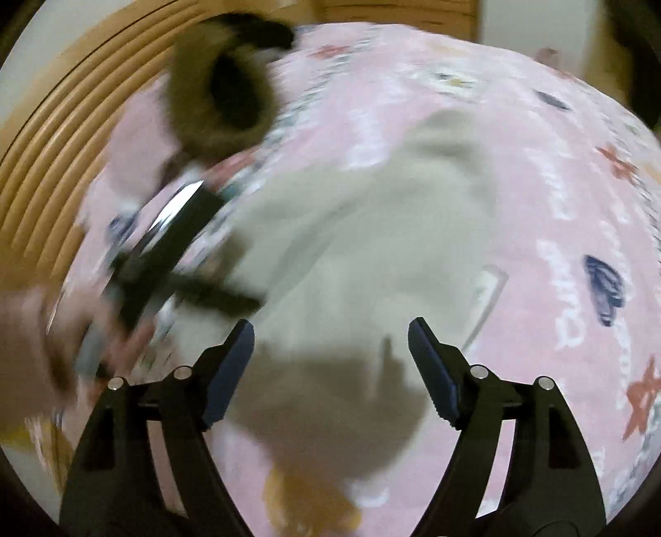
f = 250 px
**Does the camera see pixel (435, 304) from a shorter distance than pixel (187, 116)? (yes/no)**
Yes

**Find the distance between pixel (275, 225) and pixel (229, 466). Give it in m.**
0.325

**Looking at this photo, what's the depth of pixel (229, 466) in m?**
0.204

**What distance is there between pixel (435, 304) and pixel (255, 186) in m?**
0.318

